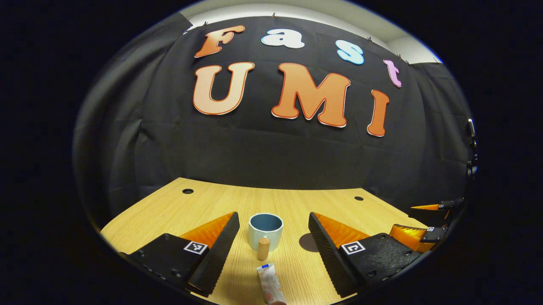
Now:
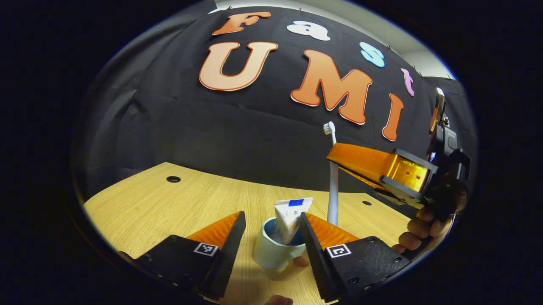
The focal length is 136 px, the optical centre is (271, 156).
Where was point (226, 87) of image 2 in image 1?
[217, 111]
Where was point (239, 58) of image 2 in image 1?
[223, 81]
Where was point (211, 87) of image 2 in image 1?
[205, 112]
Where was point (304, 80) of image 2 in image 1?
[282, 95]
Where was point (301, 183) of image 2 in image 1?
[295, 184]
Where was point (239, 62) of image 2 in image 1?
[223, 86]
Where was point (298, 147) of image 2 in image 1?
[285, 154]
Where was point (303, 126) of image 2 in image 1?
[286, 137]
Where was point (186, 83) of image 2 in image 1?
[184, 109]
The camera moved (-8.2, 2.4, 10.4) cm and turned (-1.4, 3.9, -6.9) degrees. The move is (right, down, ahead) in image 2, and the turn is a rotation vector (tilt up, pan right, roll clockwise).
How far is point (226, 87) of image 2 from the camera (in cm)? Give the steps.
Match in image 1: (217, 111)
Lens distortion: too large to triangulate
Depth: about 43.9 cm
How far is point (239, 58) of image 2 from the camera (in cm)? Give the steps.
Match in image 1: (223, 81)
Lens distortion: too large to triangulate
Depth: about 40.8 cm
